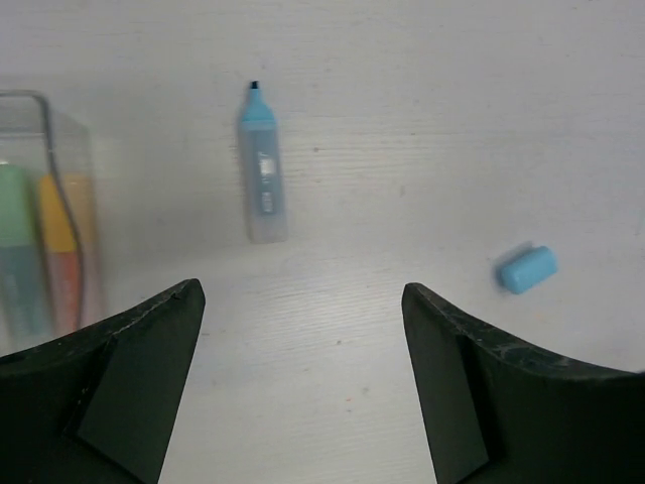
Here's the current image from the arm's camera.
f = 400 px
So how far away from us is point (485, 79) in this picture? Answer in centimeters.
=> Its depth is about 28.7 centimeters.
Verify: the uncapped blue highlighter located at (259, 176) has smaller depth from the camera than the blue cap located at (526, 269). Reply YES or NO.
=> YES
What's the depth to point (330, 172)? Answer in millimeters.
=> Somewhere near 273 millimeters.
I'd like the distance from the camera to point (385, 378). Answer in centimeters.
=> About 30.0 centimeters.
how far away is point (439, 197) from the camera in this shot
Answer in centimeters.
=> It's about 29.1 centimeters away.
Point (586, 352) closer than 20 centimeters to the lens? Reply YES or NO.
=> NO
